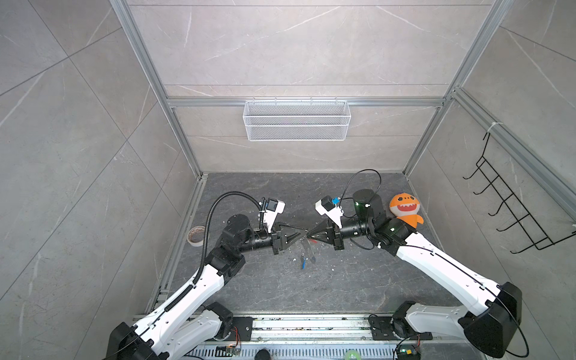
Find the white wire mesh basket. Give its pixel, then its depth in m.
(331, 123), 0.901 m
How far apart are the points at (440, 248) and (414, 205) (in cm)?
24.3
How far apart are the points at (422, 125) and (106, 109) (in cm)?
123.7
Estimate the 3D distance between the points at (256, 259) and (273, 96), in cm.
69.2
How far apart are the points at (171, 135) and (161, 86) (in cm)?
21.9
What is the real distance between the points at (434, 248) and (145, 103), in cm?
104.3
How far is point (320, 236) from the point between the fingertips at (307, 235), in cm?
3.9
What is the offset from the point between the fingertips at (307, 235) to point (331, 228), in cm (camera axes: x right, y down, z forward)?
6.3, -2.8, -4.7
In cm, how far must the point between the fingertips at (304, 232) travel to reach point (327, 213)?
10.4
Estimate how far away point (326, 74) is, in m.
0.86
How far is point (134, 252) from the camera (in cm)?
75.6
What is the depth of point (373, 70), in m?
0.85
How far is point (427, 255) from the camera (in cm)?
48.1
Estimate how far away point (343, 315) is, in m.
0.78
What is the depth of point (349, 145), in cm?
112.3
